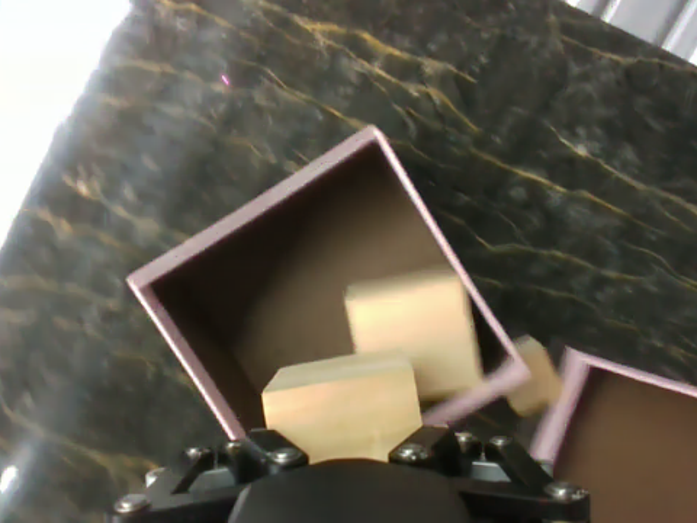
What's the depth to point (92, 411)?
41.4cm
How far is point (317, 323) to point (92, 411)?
15.2cm
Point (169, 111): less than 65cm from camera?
yes
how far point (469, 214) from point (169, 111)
19.1cm
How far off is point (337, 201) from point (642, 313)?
19.5cm
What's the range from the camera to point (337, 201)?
39.2cm
